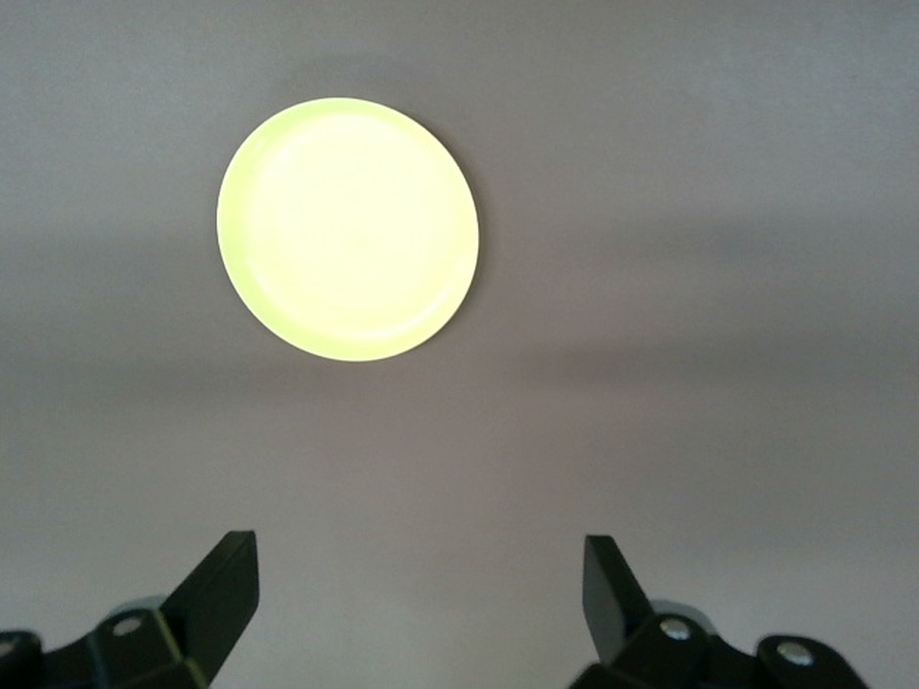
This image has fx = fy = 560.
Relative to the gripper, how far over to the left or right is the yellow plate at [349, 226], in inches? Should be 2.7in to the left.
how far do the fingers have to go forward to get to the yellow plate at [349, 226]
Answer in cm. Around 25.5cm forward.
